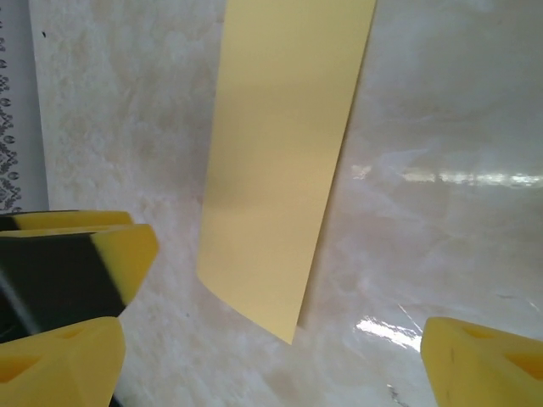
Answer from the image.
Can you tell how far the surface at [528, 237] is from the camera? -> About 113 millimetres from the camera.
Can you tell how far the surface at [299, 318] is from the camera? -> About 187 millimetres from the camera.
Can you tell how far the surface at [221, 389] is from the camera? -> About 248 millimetres from the camera.
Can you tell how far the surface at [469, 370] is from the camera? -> About 72 millimetres from the camera.
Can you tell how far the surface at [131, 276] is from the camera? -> About 137 millimetres from the camera.
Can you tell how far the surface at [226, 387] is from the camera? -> About 243 millimetres from the camera.
